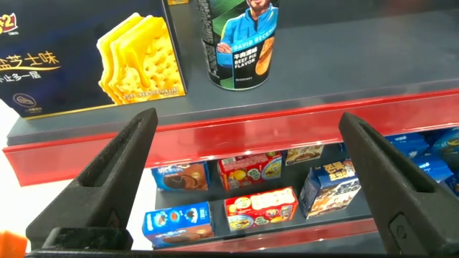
How long would a straight line from the red edge rail at (50,161) to the orange box at (260,208) be?

Somewhere around 0.359 m.

Nearer to camera: the orange box at (260,208), or the red edge rail at (50,161)?

The red edge rail is closer to the camera.

What is the maximum extent of the orange box at (260,208)?

About 0.144 m, I think.

